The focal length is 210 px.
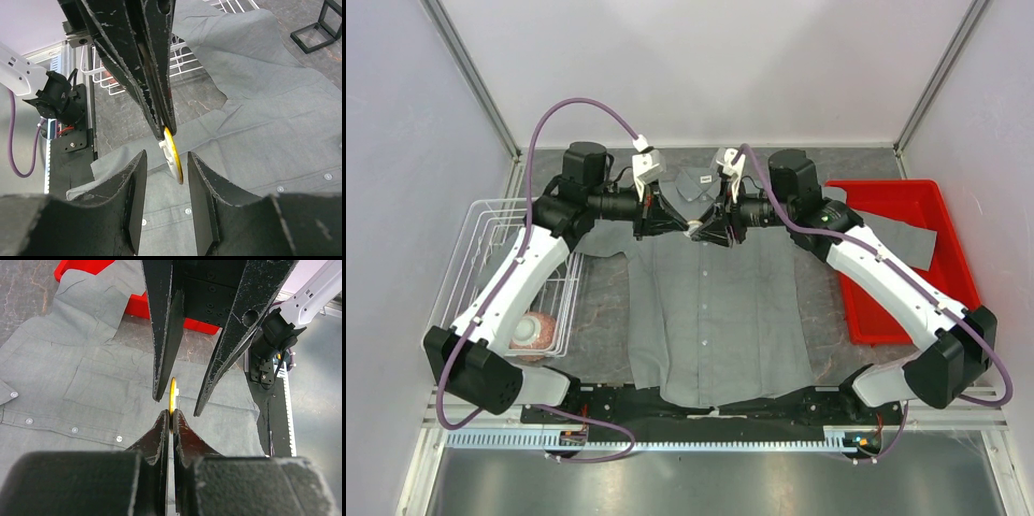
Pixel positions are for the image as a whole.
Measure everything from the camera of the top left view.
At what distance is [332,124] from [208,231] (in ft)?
1.52

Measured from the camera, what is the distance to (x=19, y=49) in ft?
2.27

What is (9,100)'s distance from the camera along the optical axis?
63.7 centimetres

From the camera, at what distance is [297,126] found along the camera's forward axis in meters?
0.43

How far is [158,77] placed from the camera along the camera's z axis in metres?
0.12

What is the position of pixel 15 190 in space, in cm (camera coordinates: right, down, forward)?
(-37.7, 15.0, 50.3)

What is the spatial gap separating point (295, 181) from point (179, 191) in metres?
0.22

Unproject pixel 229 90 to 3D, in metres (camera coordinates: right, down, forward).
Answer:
(0.140, -0.091, 0.491)

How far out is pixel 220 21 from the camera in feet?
1.40

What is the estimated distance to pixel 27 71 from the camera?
383 mm

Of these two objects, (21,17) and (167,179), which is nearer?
(167,179)

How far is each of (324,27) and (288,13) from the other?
0.10 m

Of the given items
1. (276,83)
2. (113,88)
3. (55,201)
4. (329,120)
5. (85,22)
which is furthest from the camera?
(113,88)

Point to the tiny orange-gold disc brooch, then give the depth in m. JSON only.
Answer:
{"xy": [172, 154], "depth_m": 0.136}

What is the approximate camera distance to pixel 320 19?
19.80 inches

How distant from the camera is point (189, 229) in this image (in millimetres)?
388

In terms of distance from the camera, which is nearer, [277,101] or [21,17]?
[277,101]

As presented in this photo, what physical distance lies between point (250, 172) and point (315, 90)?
0.767 ft
